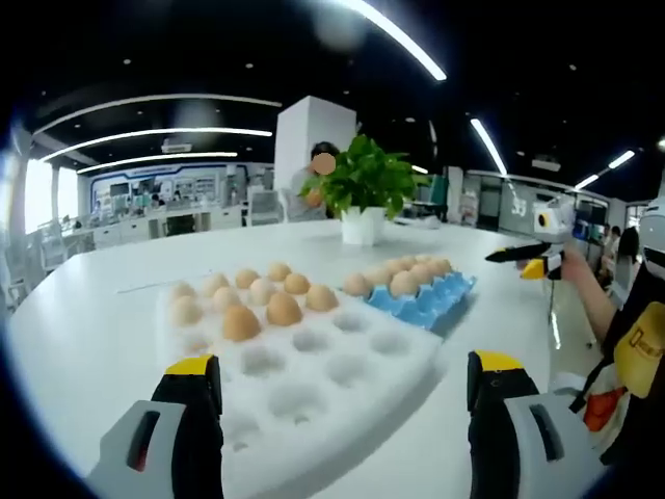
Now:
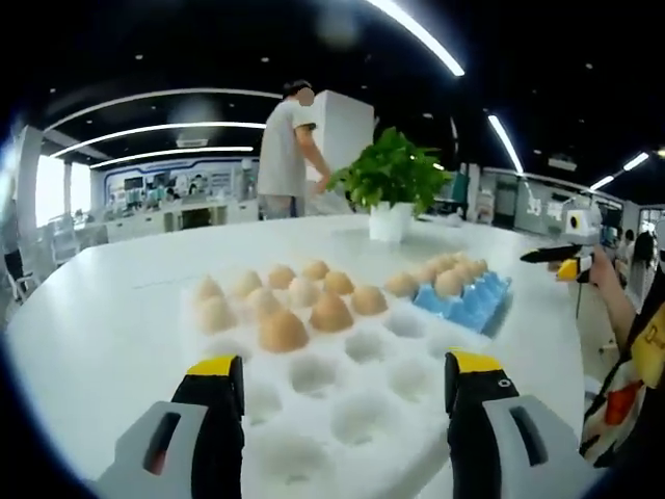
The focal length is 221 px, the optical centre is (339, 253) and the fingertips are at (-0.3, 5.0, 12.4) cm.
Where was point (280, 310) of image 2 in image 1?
[238, 306]
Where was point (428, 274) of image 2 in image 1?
[384, 275]
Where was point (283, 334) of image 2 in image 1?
[237, 326]
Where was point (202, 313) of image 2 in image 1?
[173, 312]
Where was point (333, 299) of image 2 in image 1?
[284, 297]
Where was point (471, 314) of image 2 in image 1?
[422, 312]
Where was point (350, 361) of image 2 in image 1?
[295, 351]
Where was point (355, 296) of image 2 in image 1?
[308, 295]
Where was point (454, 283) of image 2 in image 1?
[410, 283]
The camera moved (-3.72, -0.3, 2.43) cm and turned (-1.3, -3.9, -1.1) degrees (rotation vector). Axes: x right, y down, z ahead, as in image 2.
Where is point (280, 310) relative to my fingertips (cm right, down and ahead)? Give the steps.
In image 1: (238, 306)
Lens distortion: too large to triangulate
Depth ≈ 18.4 cm
Right of the camera ≈ -5.2 cm
Down from the camera ≈ 5.0 cm
Offset = (right, down, depth) − fingertips = (-5.2, 5.0, 18.4) − (-0.3, 5.0, 12.4) = (-4.9, 0.0, 6.0) cm
Between the fingers? no
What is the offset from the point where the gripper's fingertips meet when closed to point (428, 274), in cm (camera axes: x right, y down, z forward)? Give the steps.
In image 1: (384, 275)
Lens distortion: too large to triangulate
Depth ≈ 29.9 cm
Right of the camera ≈ 12.8 cm
Down from the camera ≈ 3.1 cm
Offset = (right, down, depth) − fingertips = (12.8, 3.1, 29.9) − (-0.3, 5.0, 12.4) = (13.1, -1.9, 17.5) cm
Between the fingers? no
